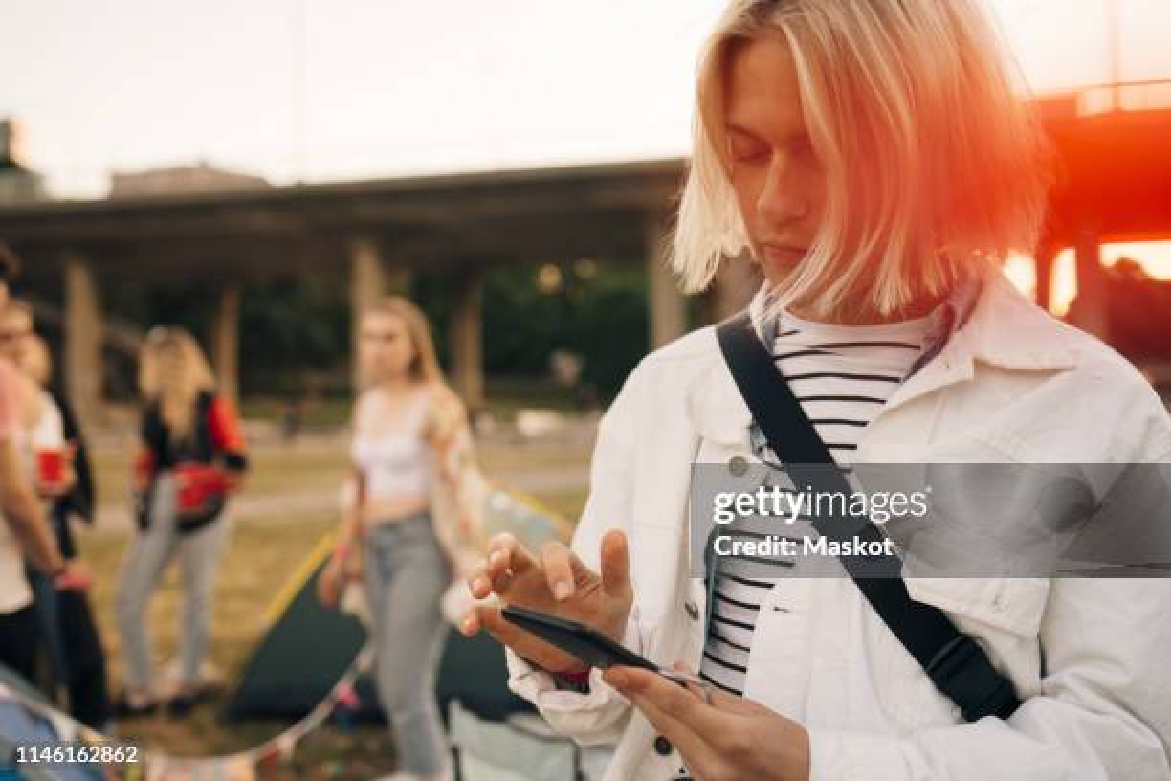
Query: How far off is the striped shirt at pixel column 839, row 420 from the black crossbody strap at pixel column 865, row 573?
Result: Roughly 12.9 cm.
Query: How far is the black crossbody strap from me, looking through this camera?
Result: Estimated at 113.0 cm.
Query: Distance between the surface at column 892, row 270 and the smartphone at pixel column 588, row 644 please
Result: About 34.4 cm, straight-line.
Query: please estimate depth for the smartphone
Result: 107.4 cm, roughly.
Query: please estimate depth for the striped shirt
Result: Roughly 120.0 cm from the viewpoint.
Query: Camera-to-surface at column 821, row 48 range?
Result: It's 110.7 cm away.
